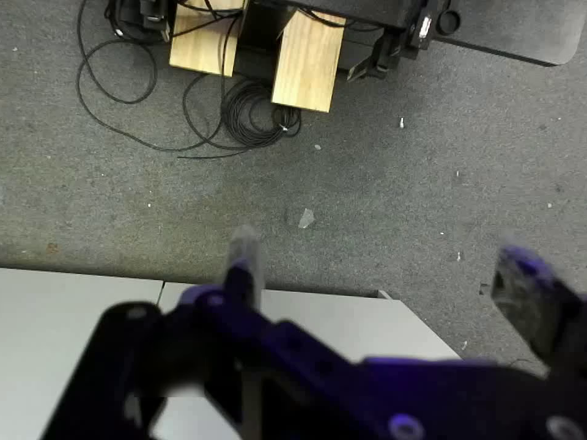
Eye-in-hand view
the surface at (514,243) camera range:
1.4 meters
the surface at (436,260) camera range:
1.3 meters
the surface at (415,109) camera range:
1.2 meters
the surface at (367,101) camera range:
1.2 meters
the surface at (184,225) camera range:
1.2 meters
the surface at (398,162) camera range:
1.3 meters
